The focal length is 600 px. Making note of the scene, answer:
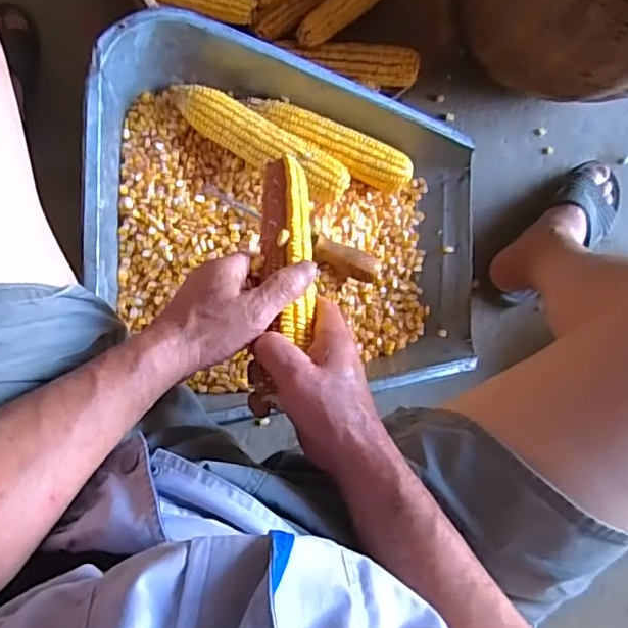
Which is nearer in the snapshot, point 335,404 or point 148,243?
point 335,404

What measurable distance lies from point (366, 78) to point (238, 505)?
68.4 cm

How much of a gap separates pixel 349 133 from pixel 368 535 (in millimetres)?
487

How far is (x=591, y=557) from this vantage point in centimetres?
40.9

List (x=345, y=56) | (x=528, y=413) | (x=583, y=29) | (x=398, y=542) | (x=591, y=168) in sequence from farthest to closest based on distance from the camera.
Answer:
(x=591, y=168)
(x=345, y=56)
(x=583, y=29)
(x=528, y=413)
(x=398, y=542)

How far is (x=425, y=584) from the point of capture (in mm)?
361

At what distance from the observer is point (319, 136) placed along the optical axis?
0.716 metres

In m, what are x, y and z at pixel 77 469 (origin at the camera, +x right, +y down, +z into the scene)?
(-0.141, 0.093, 0.336)

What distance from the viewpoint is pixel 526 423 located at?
448 mm

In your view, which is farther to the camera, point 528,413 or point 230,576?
point 528,413

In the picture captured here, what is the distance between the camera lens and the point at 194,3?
761 mm

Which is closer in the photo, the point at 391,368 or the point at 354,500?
the point at 354,500

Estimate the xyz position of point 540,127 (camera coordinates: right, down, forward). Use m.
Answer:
(0.335, -0.281, 0.966)

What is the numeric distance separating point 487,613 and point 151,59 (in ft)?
2.001

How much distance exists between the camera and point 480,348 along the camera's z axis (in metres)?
0.922

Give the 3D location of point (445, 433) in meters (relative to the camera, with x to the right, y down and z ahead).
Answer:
(0.095, 0.089, 0.454)

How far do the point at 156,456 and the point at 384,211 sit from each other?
0.502 meters

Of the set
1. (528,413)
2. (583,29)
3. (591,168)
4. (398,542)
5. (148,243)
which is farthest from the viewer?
(591,168)

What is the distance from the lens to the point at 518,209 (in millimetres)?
920

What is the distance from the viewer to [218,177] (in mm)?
700

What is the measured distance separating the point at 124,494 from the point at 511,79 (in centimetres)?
76.2

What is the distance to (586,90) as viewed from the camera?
0.819 meters

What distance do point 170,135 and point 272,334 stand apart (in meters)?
0.364
